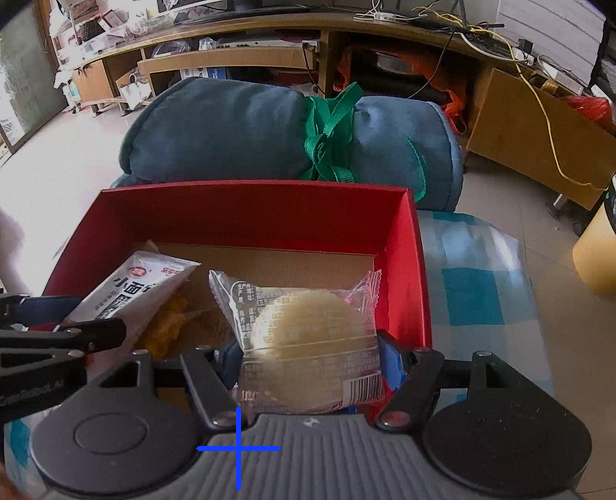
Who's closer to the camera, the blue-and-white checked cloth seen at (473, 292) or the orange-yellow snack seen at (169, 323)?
the orange-yellow snack
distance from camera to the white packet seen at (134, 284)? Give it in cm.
about 17.7 cm
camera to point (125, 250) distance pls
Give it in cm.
about 25.3 cm
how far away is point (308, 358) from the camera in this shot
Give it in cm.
about 10.9 cm
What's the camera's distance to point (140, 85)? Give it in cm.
about 83.8 cm
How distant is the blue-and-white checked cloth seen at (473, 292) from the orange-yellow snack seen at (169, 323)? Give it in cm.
about 24.4 cm
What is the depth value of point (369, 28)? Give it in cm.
about 47.8 cm
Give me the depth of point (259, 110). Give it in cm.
about 26.4 cm
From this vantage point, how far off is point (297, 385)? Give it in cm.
about 10.6 cm
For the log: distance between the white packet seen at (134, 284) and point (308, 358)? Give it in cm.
about 14.4 cm
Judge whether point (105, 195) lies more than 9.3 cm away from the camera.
yes
